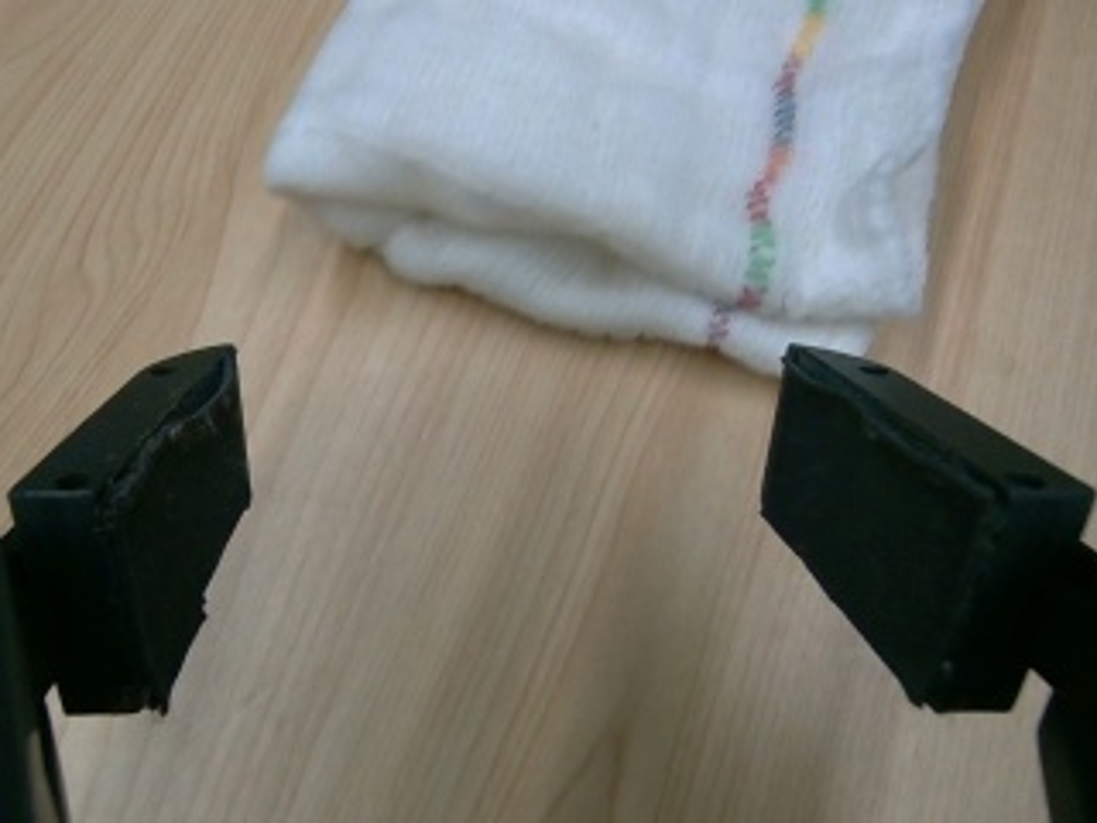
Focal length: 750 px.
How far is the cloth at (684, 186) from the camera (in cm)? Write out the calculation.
Physical size ≈ 13.0 cm
Edge pixels: (272, 186), (934, 186)
Size in the image = 934 - 272 = 662 px
Depth = focal length · physical size / size in the image = 750 · 13.0 / 662 = 14.7 cm
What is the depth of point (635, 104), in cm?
14.6
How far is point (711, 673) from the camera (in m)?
0.13
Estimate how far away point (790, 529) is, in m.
0.10
